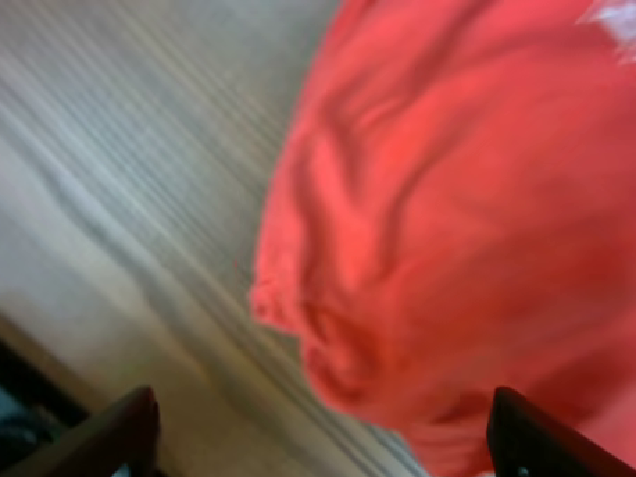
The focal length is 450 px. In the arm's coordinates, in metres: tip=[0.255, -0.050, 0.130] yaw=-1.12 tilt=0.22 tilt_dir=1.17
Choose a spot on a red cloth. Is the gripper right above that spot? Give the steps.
Red cloth: at (515, 230)
Where the gripper would land: (364, 245)
Error right in the image ~ 0.071 m
Error up in the image ~ 0.009 m
Image right, in the arm's axes = (cos(yaw), sin(yaw)) = (cos(-1.12), sin(-1.12)) = (0.436, -0.900)
Image up, in the arm's axes = (-sin(yaw), cos(yaw)) = (0.900, 0.436)
Move = error right * image right + error up * image up = 0.071 * (0.436, -0.900) + 0.009 * (0.900, 0.436) = (0.039, -0.060) m
Target = tip + move = (0.255, -0.050) + (0.039, -0.060) = (0.294, -0.110) m
Distance to move = sqrt(0.039**2 + (-0.060)**2) = 0.072 m
Lined up (within 0.02 m)? 0.072 >= 0.02, so no
